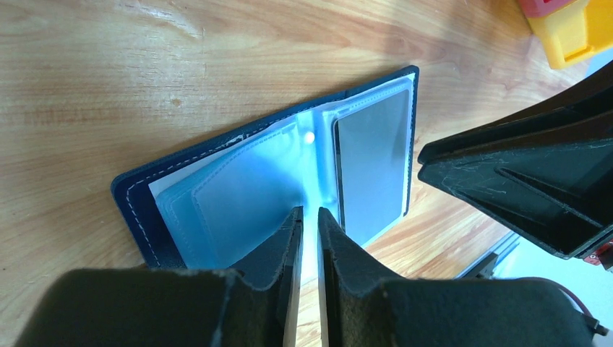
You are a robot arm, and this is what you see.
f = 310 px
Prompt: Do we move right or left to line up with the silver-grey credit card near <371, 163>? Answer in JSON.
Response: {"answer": "right"}

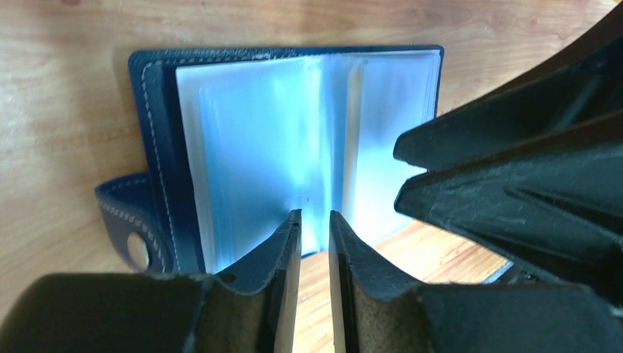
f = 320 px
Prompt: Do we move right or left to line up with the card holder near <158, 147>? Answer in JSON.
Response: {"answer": "left"}

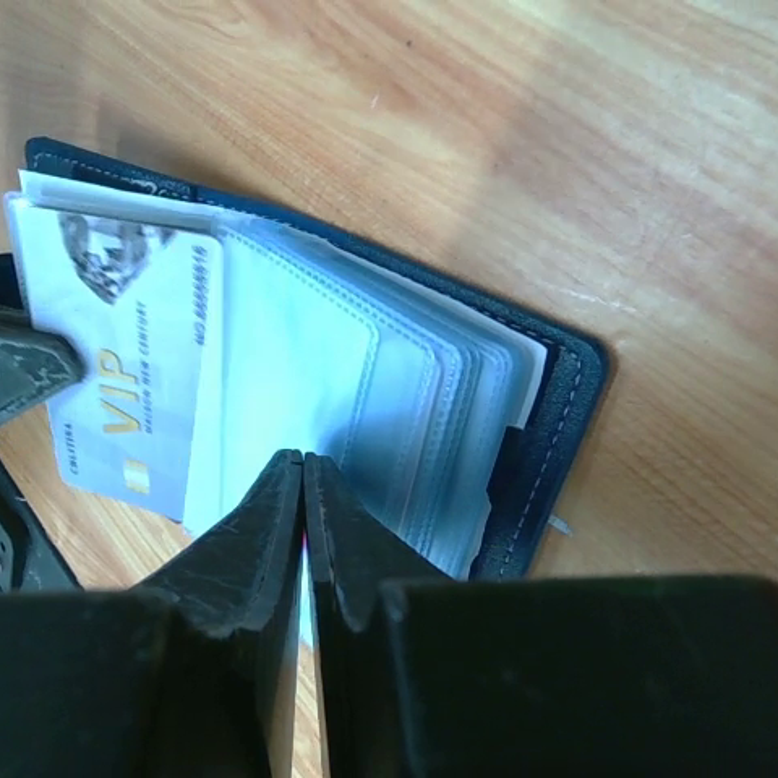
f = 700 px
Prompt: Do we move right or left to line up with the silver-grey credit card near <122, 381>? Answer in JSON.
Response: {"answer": "left"}

